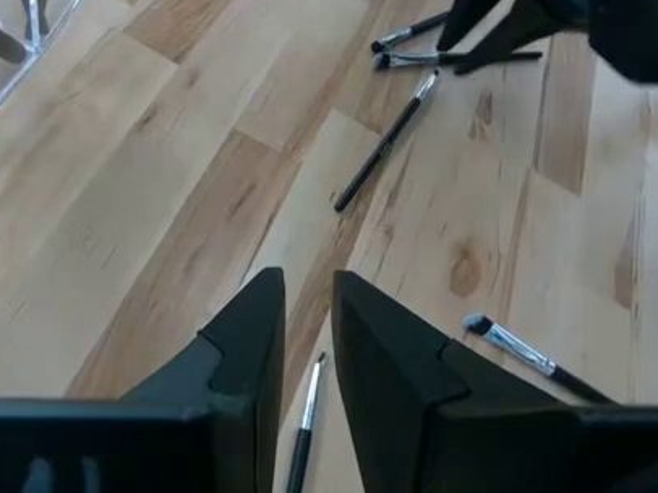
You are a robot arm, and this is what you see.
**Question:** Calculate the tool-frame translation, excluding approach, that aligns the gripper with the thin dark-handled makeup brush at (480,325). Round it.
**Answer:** 0.10 metres to the right and 0.10 metres down.

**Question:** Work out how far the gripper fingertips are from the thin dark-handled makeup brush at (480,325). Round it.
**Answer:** Approximately 0.20 metres.

